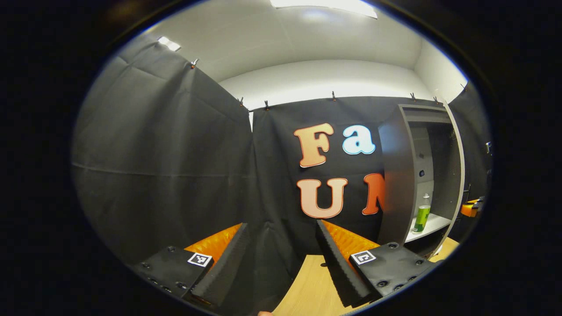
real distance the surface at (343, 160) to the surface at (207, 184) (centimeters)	82.5
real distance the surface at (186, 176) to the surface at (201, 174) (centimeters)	8.0
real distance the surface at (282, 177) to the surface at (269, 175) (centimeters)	9.6
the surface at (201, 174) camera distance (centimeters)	53.2
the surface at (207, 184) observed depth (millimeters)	559
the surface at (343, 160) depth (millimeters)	884
